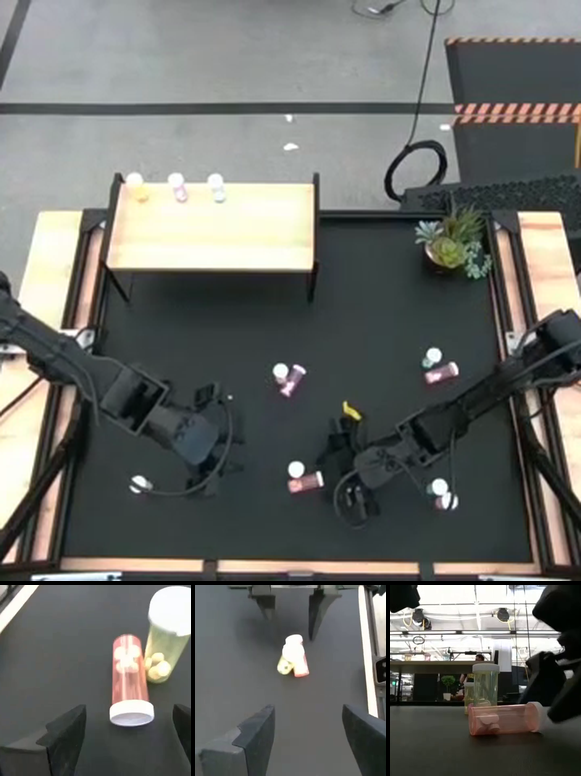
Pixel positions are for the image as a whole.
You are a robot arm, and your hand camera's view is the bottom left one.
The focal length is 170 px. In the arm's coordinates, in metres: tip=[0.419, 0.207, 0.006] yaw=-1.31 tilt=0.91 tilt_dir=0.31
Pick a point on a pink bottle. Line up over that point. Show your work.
Pink bottle: pixel (129, 680)
Going straight down, the gripper lands at: (129, 710)
Gap right in the image: about 0.000 m
Gap up in the image: about 0.016 m
Image right, in the arm's axes = (cos(yaw), sin(yaw)) = (cos(-1.31), sin(-1.31)) = (0.258, -0.966)
Image up, in the arm's axes = (-sin(yaw), cos(yaw)) = (0.966, 0.258)
Move = gap right * image right + gap up * image up = 0.000 * (0.258, -0.966) + 0.016 * (0.966, 0.258) = (0.015, 0.004) m
Target = tip + move = (0.419, 0.207) + (0.015, 0.004) = (0.434, 0.211) m
Distance to move = sqrt(0.015^2 + 0.004^2) = 0.016 m
Lined up before the move (within 0.02 m)? 0.016 < 0.02, so yes
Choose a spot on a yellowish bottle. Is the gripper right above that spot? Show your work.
Yellowish bottle: pixel (171, 634)
Going straight down, the gripper lands at: (129, 710)
Gap right in the image: about 0.021 m
Gap up in the image: about 0.023 m
Image right, in the arm's axes = (cos(yaw), sin(yaw)) = (cos(-1.31), sin(-1.31)) = (0.258, -0.966)
Image up, in the arm's axes = (-sin(yaw), cos(yaw)) = (0.966, 0.258)
Move = gap right * image right + gap up * image up = 0.021 * (0.258, -0.966) + 0.023 * (0.966, 0.258) = (0.028, -0.014) m
Target = tip + move = (0.419, 0.207) + (0.028, -0.014) = (0.447, 0.193) m
Distance to move = sqrt(0.028^2 + (-0.014)^2) = 0.031 m
Lined up (within 0.02 m)? 0.031 >= 0.02, so no
